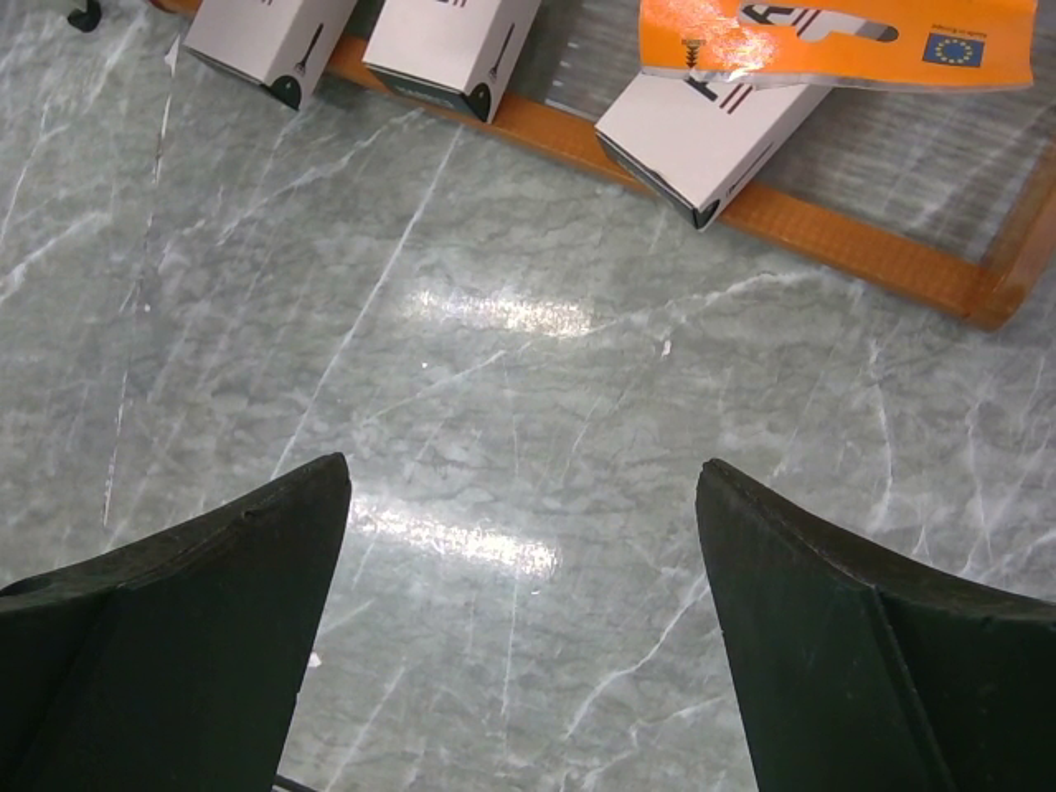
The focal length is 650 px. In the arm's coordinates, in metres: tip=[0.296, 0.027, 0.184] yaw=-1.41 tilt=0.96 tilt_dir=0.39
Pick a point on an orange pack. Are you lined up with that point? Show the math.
Orange pack: at (834, 42)
Going straight down, the gripper lands at: (644, 446)
Offset right in the image: about 0.068 m
Offset up in the image: about 0.080 m
Image right, in the arm's axes = (cos(yaw), sin(yaw)) = (cos(-1.41), sin(-1.41)) = (0.160, -0.987)
Image up, in the arm's axes = (-sin(yaw), cos(yaw)) = (0.987, 0.160)
Move = offset right * image right + offset up * image up = 0.068 * (0.160, -0.987) + 0.080 * (0.987, 0.160) = (0.090, -0.054) m
Target = tip + move = (0.296, 0.027) + (0.090, -0.054) = (0.386, -0.027) m
Length of the move = sqrt(0.090^2 + (-0.054)^2) = 0.105 m
Lined up (within 0.02 m)? 0.105 >= 0.02, so no
